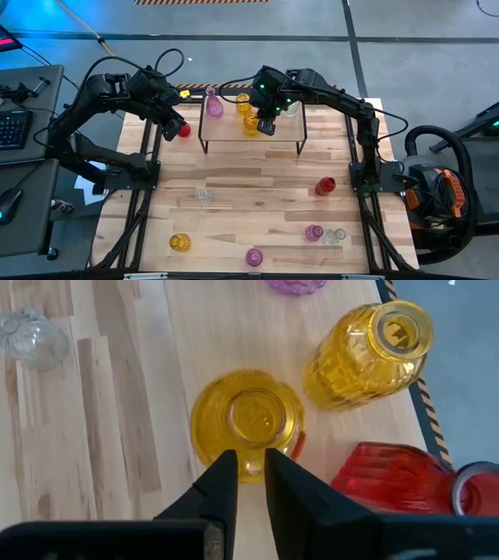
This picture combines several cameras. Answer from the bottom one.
> How far are the fingers' ends from the red vase at pixel (398, 479)? Report lengths in millimetres.
~119 millimeters.
